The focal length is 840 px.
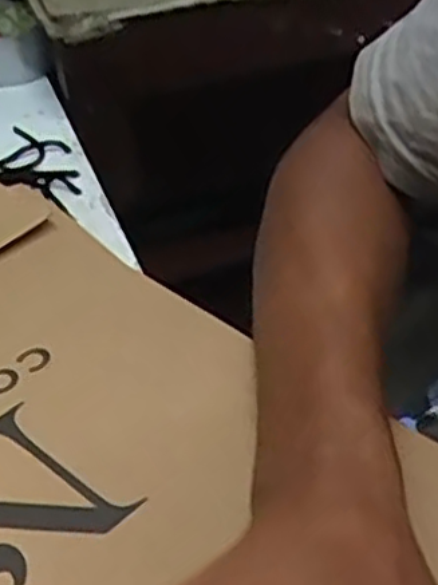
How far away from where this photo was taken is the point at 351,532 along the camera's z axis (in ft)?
0.798

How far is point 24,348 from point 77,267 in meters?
0.068

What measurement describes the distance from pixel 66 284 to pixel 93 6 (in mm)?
365

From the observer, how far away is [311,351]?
1.043 ft

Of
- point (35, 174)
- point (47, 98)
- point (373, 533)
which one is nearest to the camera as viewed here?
point (373, 533)

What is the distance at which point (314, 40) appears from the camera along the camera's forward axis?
87.7 cm

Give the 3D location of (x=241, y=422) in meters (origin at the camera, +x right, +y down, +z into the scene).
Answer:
(0.011, 0.060, 0.386)

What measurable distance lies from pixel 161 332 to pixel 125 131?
0.423 meters

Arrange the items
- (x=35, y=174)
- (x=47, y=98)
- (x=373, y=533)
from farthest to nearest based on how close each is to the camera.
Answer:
(x=47, y=98) > (x=35, y=174) > (x=373, y=533)

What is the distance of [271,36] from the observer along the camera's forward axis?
0.849m

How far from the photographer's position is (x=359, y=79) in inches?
16.59

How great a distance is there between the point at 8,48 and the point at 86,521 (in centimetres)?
59.0

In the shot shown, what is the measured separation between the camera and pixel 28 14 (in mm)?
887

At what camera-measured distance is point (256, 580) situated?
223mm

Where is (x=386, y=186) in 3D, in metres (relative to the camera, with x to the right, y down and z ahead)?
(0.080, -0.049, 0.412)

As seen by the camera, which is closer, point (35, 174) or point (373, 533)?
point (373, 533)

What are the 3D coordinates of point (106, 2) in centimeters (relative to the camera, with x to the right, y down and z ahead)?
(-9.6, -24.7, 77.5)

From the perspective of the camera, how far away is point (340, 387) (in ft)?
0.965

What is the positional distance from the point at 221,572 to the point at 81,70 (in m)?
0.629

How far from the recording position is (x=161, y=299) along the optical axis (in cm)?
45.6

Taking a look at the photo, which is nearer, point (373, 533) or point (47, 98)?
point (373, 533)
